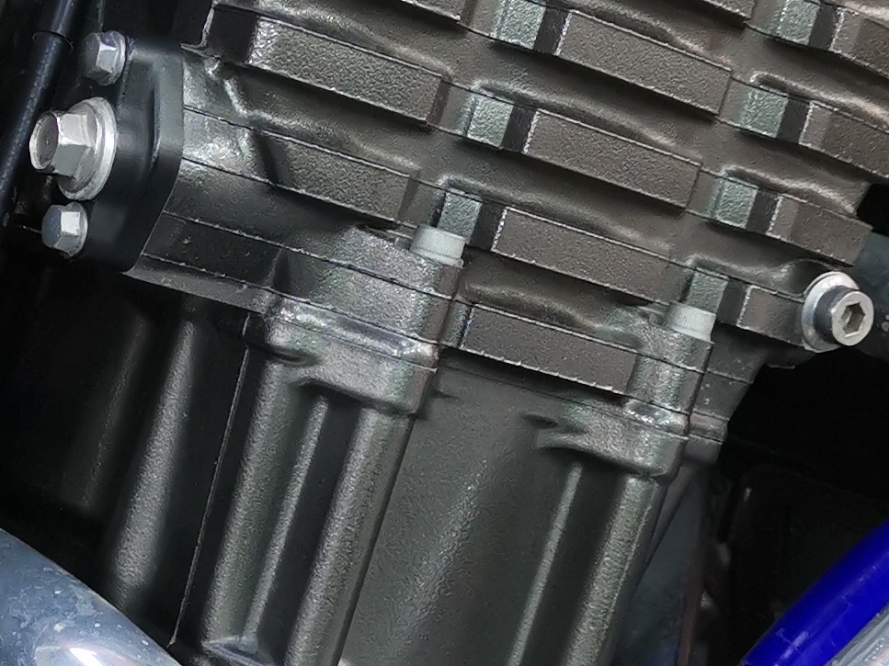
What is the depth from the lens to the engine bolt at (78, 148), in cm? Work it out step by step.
Edges: (83, 100), (83, 200)
Real size across the view ≈ 2.0 cm
Apparent size = 200 - 100 = 100 px
Focal length ≈ 2610 px
Distance from the camera = focal length · real size / apparent size = 2610 · 2.0 / 100 = 52.2 cm
